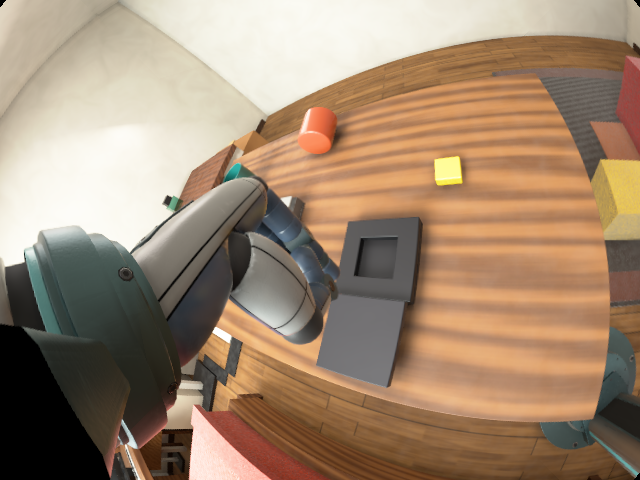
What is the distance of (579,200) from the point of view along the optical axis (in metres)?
0.21

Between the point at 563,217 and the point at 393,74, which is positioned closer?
the point at 563,217

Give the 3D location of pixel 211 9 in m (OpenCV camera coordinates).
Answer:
(-1.177, -2.500, 1.517)

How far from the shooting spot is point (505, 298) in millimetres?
260

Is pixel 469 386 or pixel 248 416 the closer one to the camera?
pixel 469 386

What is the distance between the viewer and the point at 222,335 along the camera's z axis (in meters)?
1.81

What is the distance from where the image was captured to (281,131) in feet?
8.72

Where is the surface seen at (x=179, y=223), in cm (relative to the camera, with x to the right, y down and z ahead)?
(-4.6, -0.5, 6.9)

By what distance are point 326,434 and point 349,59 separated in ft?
10.61

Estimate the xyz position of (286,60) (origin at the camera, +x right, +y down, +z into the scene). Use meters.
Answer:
(-0.390, -2.089, 2.209)

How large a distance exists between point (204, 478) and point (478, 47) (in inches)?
148.56

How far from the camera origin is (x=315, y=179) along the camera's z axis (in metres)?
0.61

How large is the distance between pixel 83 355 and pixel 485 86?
26.59 inches

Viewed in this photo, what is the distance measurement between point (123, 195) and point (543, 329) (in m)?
2.74

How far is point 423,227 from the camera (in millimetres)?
383

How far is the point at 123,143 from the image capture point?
5.491 ft

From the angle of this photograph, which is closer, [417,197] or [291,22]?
[417,197]

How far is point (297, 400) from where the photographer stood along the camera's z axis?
1.21 meters

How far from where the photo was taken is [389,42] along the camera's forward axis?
1745mm

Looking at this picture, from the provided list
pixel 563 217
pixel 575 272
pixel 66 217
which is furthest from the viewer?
pixel 66 217

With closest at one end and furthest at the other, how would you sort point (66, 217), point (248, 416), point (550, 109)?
point (550, 109)
point (248, 416)
point (66, 217)

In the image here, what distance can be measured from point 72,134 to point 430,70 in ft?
11.10

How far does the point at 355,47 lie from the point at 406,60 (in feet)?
1.79
